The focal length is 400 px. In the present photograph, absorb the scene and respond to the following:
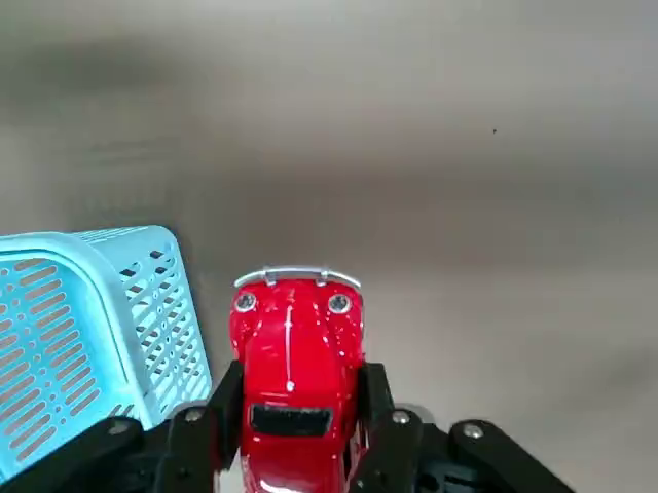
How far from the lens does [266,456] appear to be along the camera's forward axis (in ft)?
0.400

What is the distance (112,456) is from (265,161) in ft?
1.304

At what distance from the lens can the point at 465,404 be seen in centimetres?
52.6

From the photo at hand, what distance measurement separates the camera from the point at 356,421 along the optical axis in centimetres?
13.5

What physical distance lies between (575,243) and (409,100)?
0.800 ft

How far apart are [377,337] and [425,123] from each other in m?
0.265

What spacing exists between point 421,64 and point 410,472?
0.412 metres

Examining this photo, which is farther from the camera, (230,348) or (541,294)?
(230,348)

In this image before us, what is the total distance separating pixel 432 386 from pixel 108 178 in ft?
1.613

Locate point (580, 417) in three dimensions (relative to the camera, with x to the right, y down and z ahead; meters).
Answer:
(0.322, 0.213, 0.509)

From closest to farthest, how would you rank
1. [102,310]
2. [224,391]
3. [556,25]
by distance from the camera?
[224,391] → [102,310] → [556,25]

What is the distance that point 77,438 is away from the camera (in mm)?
99

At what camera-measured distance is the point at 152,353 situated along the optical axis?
422mm

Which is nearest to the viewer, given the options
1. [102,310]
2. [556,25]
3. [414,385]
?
[102,310]

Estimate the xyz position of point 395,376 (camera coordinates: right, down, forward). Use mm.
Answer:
(85, 164, 526)

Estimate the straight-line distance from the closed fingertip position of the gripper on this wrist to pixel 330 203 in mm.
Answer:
328

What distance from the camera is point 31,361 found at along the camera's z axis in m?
0.477

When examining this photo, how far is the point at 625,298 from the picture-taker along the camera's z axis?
0.454 metres

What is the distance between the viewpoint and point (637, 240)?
1.419 ft

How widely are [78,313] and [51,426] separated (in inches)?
5.60

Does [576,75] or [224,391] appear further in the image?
[576,75]

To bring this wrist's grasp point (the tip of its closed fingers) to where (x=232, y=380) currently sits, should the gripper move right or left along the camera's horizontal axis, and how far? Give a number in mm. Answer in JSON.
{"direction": "left", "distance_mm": 24}

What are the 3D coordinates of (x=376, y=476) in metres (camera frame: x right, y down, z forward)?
(0.009, 0.045, 0.079)

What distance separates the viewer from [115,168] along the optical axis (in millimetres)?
487

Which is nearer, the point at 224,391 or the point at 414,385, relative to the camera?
the point at 224,391

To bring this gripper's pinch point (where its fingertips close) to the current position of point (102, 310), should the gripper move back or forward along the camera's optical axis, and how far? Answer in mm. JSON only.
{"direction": "forward", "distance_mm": 178}

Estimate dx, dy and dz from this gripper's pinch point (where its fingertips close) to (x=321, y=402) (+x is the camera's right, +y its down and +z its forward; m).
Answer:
(0.005, -0.004, -0.033)
